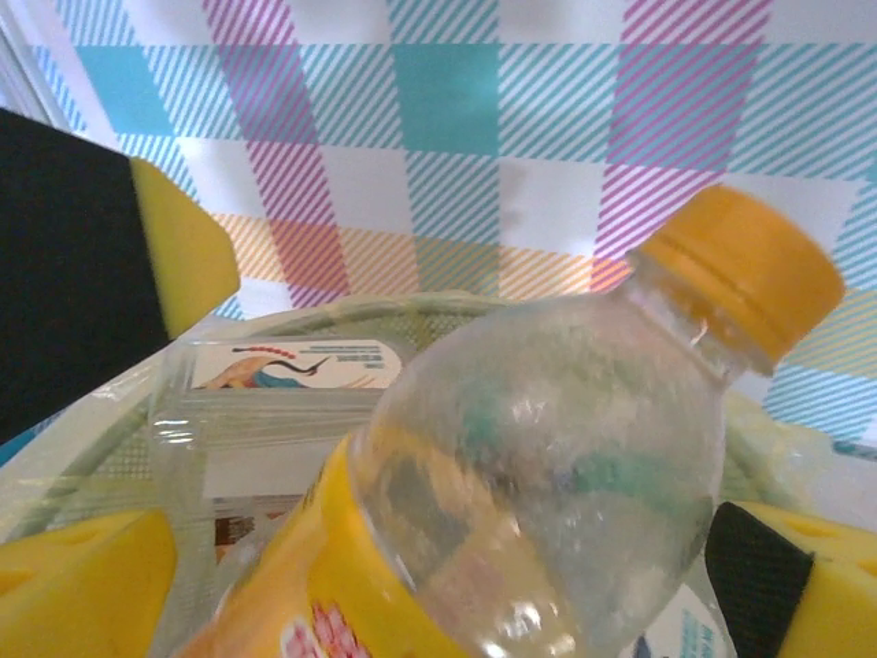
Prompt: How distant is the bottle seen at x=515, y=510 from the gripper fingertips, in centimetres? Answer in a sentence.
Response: The bottle seen at x=515, y=510 is located 1.7cm from the end effector's fingertips.

